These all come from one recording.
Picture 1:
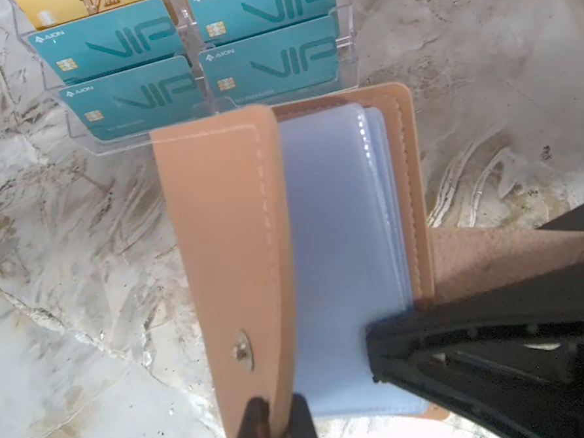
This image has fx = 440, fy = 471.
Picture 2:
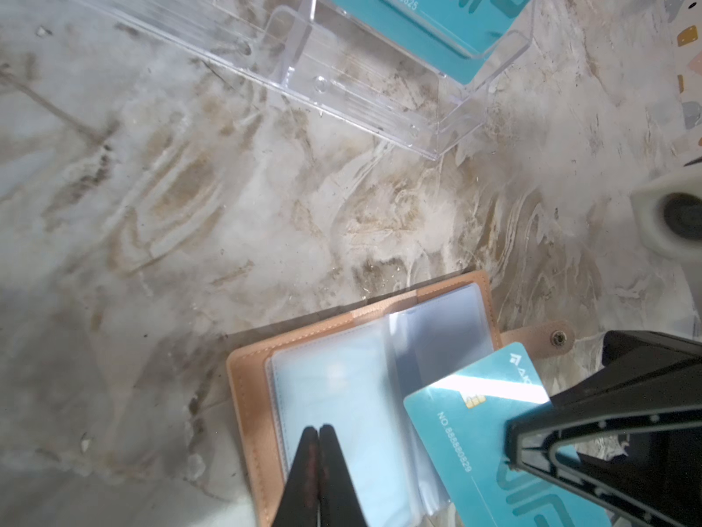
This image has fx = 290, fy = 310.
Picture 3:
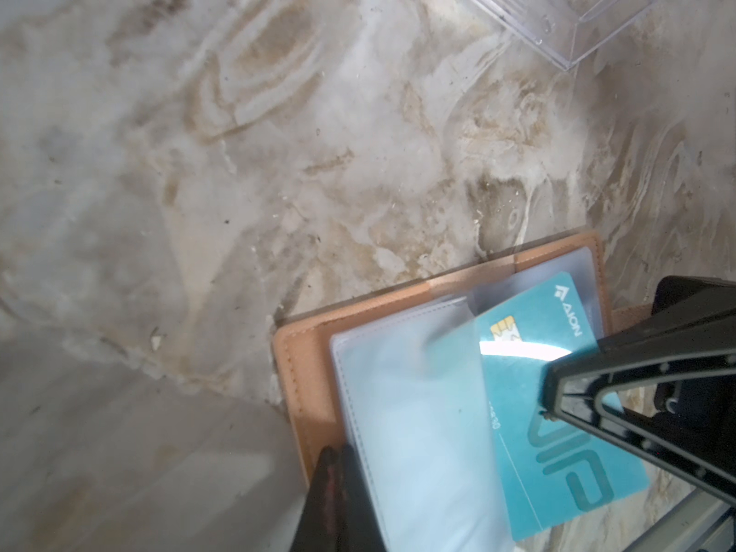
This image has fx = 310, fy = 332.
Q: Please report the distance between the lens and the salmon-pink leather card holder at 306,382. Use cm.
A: 9.3 cm
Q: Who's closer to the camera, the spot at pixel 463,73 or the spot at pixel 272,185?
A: the spot at pixel 272,185
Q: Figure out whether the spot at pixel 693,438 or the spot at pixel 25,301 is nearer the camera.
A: the spot at pixel 25,301
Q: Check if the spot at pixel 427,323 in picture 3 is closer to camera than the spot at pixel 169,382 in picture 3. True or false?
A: false
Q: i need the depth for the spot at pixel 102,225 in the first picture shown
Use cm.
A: 31.4 cm
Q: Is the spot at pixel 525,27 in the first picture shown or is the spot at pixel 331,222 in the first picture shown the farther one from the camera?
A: the spot at pixel 525,27 in the first picture shown
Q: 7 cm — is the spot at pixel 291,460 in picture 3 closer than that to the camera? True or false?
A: false
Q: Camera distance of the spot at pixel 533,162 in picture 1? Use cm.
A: 28.7 cm
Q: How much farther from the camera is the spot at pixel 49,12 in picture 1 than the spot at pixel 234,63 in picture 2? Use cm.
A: 12.8 cm
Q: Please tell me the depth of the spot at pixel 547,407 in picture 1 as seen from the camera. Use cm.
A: 13.4 cm
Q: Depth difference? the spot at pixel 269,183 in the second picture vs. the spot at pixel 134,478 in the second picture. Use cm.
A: 3.8 cm
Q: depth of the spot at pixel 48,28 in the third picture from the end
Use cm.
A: 26.1 cm
